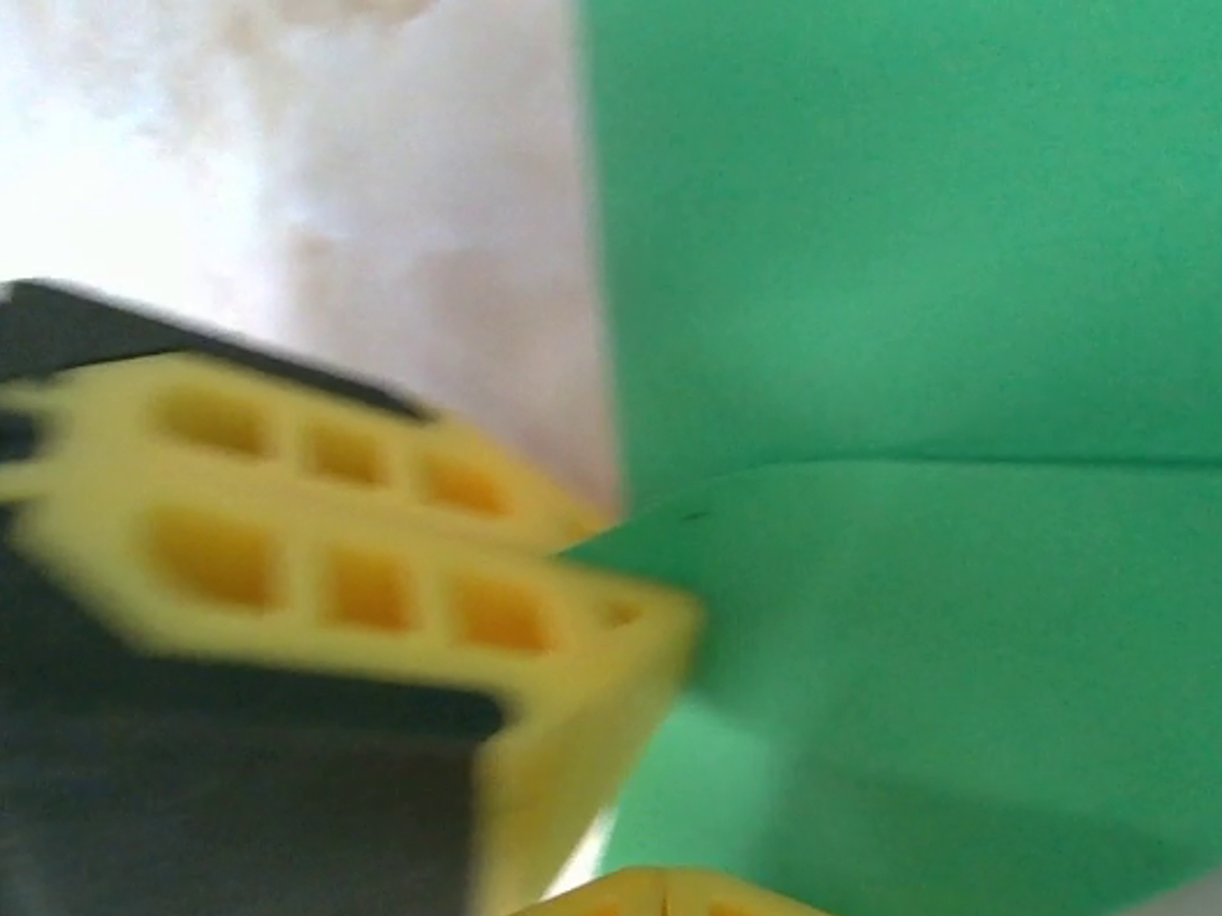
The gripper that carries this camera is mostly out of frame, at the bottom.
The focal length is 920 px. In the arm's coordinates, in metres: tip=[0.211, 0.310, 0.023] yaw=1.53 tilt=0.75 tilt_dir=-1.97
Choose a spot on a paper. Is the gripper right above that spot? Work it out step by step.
Paper: at (1012, 696)
Where the gripper would land: (750, 857)
Error right in the picture ≈ 0.027 m
Error up in the picture ≈ 0.025 m
Picture right, in the arm's axes = (cos(yaw), sin(yaw)) = (cos(1.53), sin(1.53)) = (0.041, 0.999)
Picture up, in the arm's axes = (-sin(yaw), cos(yaw)) = (-0.999, 0.041)
Move = error right * picture right + error up * picture up = 0.027 * (0.041, 0.999) + 0.025 * (-0.999, 0.041) = (-0.024, 0.028) m
Goal = tip + move = (0.211, 0.310) + (-0.024, 0.028) = (0.187, 0.338) m
Distance to move = sqrt((-0.024)^2 + 0.028^2) = 0.037 m
Lined up (within 0.02 m)? 0.037 >= 0.02, so no
